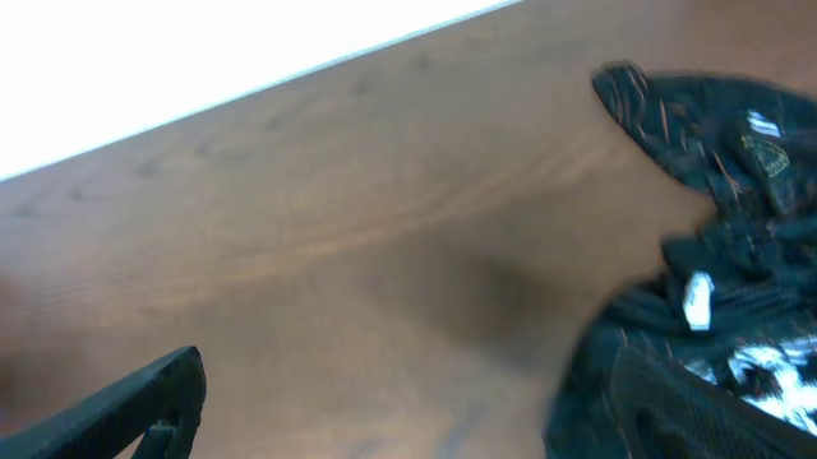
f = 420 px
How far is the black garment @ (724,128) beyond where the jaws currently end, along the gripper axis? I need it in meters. approx. 0.328 meters
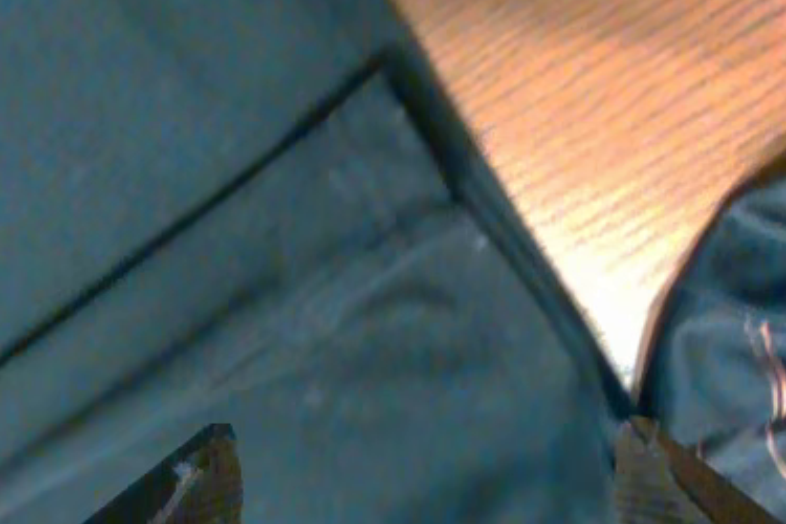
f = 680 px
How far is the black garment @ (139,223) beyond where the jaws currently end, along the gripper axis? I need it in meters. approx. 0.123 meters
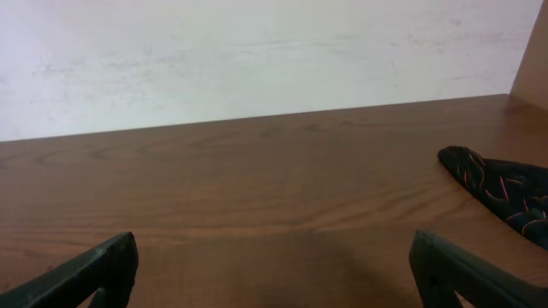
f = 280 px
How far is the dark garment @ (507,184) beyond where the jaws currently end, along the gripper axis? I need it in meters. approx. 0.226 meters
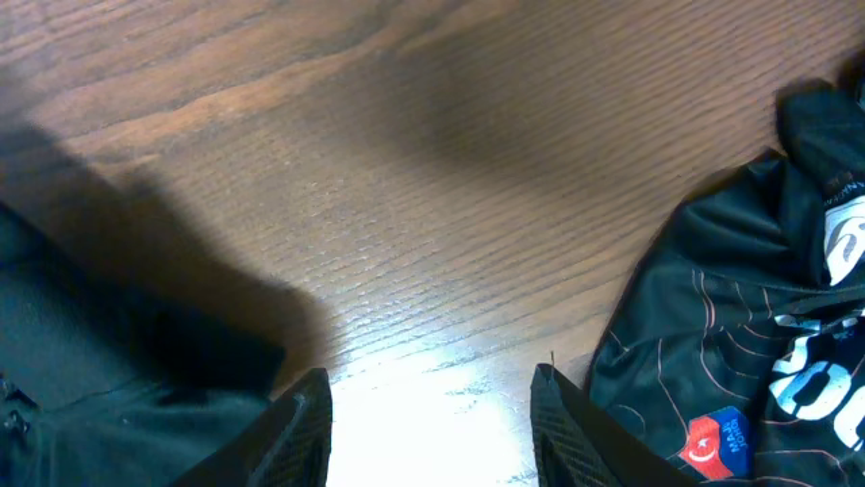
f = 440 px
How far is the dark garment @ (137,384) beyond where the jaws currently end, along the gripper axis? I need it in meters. approx. 0.080 meters
